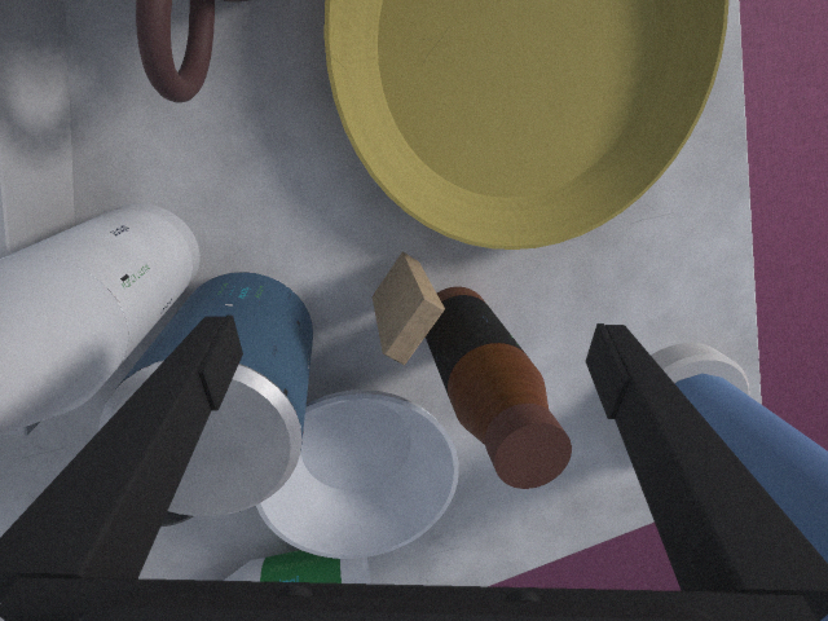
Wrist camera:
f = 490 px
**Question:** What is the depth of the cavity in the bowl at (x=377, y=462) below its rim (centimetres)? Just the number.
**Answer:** 3.4

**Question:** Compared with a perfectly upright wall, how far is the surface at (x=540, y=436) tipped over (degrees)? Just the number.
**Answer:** 90

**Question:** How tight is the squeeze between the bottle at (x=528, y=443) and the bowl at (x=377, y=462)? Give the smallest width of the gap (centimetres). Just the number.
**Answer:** 2.5

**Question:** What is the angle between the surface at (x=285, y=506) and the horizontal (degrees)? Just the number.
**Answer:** 59

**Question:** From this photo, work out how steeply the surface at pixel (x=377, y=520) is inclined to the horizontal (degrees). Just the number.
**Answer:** 55

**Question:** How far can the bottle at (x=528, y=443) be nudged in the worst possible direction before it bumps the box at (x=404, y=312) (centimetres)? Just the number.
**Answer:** 1.9

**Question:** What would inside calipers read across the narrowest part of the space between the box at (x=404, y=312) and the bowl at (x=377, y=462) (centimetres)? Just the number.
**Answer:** 3.9

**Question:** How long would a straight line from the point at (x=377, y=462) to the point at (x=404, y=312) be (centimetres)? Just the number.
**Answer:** 14.9

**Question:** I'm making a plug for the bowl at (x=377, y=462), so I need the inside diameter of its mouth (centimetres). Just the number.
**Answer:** 11.7

